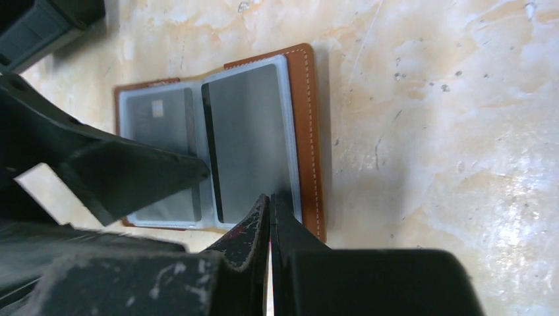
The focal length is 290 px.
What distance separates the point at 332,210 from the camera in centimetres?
15.3

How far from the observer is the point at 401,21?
5.22 inches

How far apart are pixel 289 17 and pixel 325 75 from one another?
0.040 meters

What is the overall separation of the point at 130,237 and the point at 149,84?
139 mm

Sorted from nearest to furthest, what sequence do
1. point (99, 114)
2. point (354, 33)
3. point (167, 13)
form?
1. point (354, 33)
2. point (167, 13)
3. point (99, 114)

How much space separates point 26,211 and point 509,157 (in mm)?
240

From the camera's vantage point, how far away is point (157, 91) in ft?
0.625

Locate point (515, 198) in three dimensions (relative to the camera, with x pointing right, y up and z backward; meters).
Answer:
(0.097, -0.016, -0.116)

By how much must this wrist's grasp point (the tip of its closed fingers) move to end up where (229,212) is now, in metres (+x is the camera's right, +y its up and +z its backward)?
(-0.027, -0.011, -0.025)

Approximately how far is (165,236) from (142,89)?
0.355 ft

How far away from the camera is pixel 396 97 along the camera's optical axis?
0.135m

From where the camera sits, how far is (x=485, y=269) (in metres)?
0.122

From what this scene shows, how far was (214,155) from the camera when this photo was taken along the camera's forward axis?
17.4 cm

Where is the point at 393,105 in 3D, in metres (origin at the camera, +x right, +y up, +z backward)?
(0.054, 0.026, -0.136)

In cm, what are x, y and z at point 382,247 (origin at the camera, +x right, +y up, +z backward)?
(5.1, -4.4, -14.2)

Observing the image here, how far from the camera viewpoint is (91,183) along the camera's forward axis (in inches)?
6.55

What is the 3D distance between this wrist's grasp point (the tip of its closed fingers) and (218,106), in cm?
6.5

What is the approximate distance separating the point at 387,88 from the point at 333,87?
2.7 centimetres

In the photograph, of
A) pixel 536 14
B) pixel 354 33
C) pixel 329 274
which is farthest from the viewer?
pixel 354 33

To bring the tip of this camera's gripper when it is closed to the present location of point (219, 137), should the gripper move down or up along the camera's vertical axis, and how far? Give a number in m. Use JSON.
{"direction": "up", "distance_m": 0.034}

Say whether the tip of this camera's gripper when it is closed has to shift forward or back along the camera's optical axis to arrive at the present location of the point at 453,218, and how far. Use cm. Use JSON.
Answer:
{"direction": "back", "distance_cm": 2.2}

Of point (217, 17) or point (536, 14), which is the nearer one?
point (536, 14)

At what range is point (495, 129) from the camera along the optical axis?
0.388ft

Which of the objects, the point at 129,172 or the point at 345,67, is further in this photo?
the point at 129,172

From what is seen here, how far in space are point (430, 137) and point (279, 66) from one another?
0.081 metres

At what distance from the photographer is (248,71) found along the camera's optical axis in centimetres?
15.8

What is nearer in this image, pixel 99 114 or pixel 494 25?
pixel 494 25
